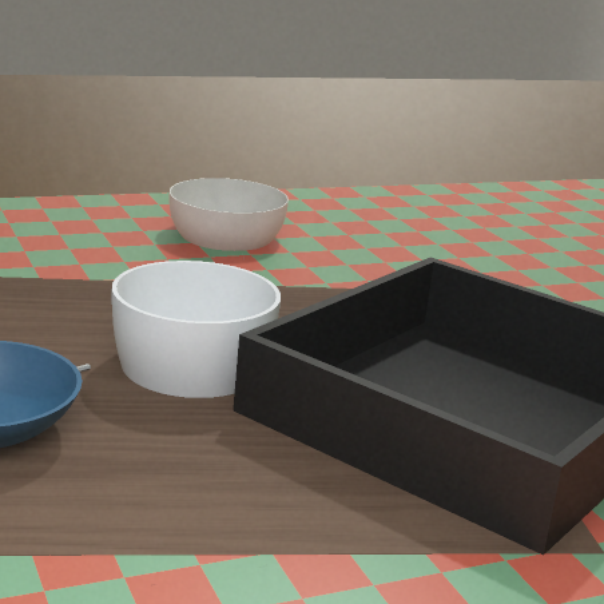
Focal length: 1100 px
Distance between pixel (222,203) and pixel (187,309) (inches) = 12
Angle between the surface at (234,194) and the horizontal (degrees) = 81
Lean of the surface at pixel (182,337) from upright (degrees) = 3
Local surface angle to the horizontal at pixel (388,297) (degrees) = 90
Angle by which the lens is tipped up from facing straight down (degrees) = 68
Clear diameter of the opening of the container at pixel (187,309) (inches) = 4
